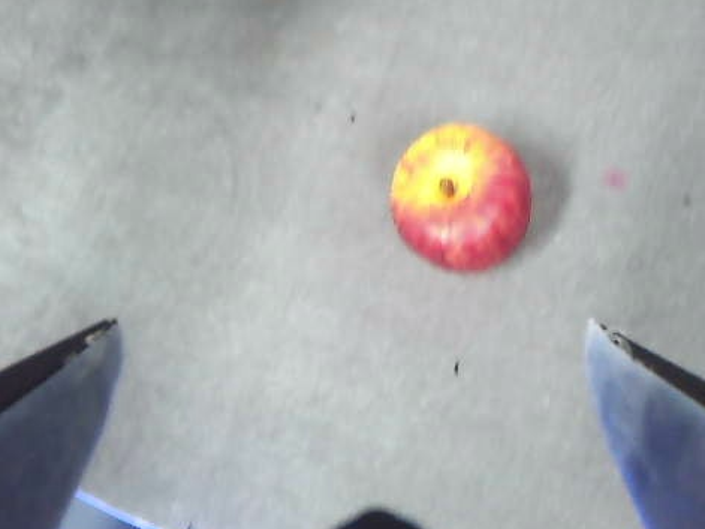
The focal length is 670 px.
**How much is the width of the streaked red apple? (Unit: centimetres)**
roughly 7.2cm

**Can you tell how far the streaked red apple is from the camera? (Unit: centimetres)**
roughly 32.6cm

